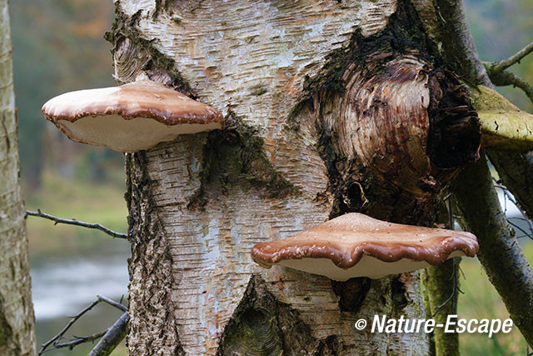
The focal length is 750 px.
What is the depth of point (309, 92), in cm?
60.2
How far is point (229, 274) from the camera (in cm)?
59.7
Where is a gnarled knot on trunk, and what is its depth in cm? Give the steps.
Location: (400, 125)
Opposite edges: (316, 97), (477, 148)
Size in the image = √((477 - 316)² + (148 - 97)²) = 169 px
Real size ≈ 13.2 cm
Distance from the camera = focal length · real size / size in the image = 750 · 13.2 / 169 = 58.6 cm
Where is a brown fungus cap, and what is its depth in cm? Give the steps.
Location: (365, 248)
Opposite edges: (251, 253), (476, 244)
Size in the image = √((476 - 251)² + (253 - 244)²) = 225 px
Real size ≈ 15.7 cm
Distance from the camera = focal length · real size / size in the image = 750 · 15.7 / 225 = 52.3 cm
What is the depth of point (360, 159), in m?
0.58
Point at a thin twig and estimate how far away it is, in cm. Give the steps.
Location: (77, 223)
Opposite edges: (26, 211), (127, 236)
Size in the image = √((127 - 26)² + (236 - 211)²) = 104 px
Real size ≈ 11.1 cm
Distance from the camera = focal length · real size / size in the image = 750 · 11.1 / 104 = 80.0 cm
